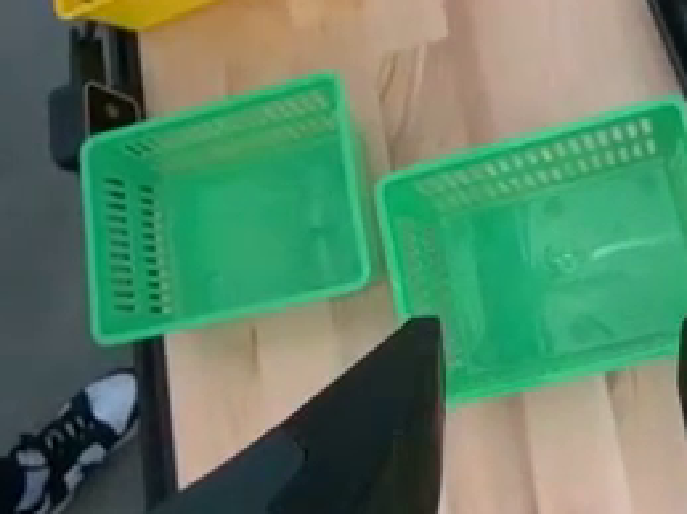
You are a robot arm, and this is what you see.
* **the surface at x=1, y=109 depth value (millimetres):** 1672
* **range to the surface at x=489, y=234 (millimetres):** 446
* **estimated depth of the surface at x=107, y=181 (millimetres):** 490
* **camera depth of the surface at x=354, y=181 (millimetres):** 424
* **the surface at x=62, y=425 camera depth (millimetres):** 1457
* **farther from viewpoint the surface at x=587, y=207 vs the surface at x=118, y=3:** surface at x=118, y=3
